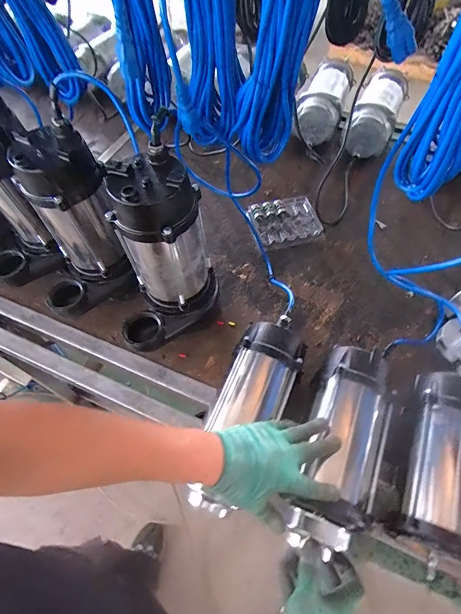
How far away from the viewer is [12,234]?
0.76 metres

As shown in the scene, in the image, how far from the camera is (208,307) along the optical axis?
26.34 inches

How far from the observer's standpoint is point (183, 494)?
122.0 cm

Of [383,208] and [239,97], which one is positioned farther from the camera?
[383,208]

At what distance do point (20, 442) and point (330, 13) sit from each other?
83.2cm

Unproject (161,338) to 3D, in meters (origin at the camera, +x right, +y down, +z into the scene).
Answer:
(-0.127, 0.057, 0.628)

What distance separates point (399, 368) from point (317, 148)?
0.71m

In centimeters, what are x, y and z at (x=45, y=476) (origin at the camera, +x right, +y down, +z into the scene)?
(-18.8, 17.2, 34.8)

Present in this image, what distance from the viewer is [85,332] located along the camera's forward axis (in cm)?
73.7

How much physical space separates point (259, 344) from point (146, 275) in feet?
0.73

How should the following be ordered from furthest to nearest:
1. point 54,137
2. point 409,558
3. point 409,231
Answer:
point 409,558 → point 409,231 → point 54,137

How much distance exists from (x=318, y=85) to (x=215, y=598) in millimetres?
1717

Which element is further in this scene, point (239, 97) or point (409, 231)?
point (409, 231)

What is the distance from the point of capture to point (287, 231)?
856 mm

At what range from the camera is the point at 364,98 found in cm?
105.0

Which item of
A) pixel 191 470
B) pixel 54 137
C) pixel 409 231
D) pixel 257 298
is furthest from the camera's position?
pixel 409 231

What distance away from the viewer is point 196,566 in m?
1.20

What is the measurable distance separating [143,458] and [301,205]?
71.9 cm

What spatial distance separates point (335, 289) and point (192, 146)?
23.95 inches

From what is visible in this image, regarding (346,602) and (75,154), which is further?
(75,154)

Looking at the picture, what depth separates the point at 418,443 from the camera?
0.51 meters

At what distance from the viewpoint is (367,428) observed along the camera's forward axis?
0.52 metres

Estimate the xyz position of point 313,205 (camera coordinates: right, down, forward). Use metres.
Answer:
(0.214, -0.262, 0.886)
